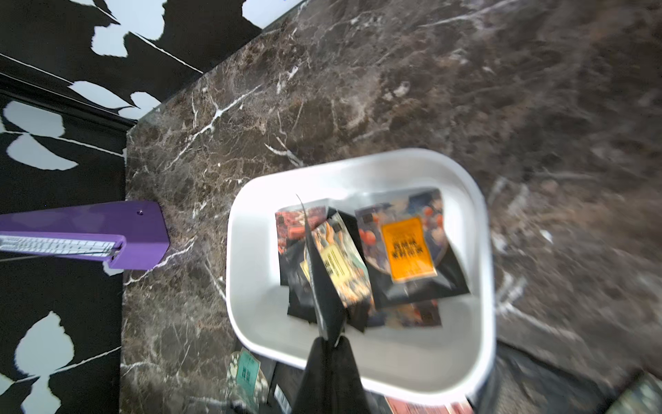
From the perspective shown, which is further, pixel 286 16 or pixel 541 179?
pixel 286 16

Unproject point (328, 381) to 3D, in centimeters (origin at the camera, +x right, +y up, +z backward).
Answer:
(0.0, -4.8, -7.0)

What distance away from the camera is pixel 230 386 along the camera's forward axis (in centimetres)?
33.2

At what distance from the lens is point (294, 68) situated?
0.32m

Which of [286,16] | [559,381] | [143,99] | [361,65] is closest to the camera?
[559,381]

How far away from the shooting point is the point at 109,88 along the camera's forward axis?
0.47m

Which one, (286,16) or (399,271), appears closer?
(399,271)

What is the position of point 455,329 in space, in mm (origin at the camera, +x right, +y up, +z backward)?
(107, -91, -193)

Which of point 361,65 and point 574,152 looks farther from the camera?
point 361,65

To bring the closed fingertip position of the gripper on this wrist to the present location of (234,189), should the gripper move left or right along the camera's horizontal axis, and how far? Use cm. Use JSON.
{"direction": "left", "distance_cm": 14.4}

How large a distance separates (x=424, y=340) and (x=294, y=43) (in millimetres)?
367

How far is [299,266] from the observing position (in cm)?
25.4

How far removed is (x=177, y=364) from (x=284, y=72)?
0.48m

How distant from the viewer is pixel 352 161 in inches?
7.62

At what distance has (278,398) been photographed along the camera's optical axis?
28.2cm

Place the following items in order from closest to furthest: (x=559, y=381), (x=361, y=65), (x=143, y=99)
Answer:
(x=559, y=381) < (x=361, y=65) < (x=143, y=99)

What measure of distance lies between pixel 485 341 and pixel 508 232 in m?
0.09

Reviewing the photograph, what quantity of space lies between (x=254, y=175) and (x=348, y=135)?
6.01 inches

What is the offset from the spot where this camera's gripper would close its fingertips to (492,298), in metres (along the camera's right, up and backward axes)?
(0.100, 0.002, -0.046)

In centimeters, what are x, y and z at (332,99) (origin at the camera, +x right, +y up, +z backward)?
(0.6, 12.8, -28.4)

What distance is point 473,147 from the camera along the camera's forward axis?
0.679ft

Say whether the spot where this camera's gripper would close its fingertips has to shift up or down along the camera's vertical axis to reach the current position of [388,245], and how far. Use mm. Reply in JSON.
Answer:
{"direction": "up", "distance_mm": 22}

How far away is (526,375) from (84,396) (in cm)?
75.7

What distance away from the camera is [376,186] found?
23.1cm

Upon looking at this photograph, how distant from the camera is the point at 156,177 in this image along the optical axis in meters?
0.48

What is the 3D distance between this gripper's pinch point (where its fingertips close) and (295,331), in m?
0.17

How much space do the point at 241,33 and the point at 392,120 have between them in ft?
1.03
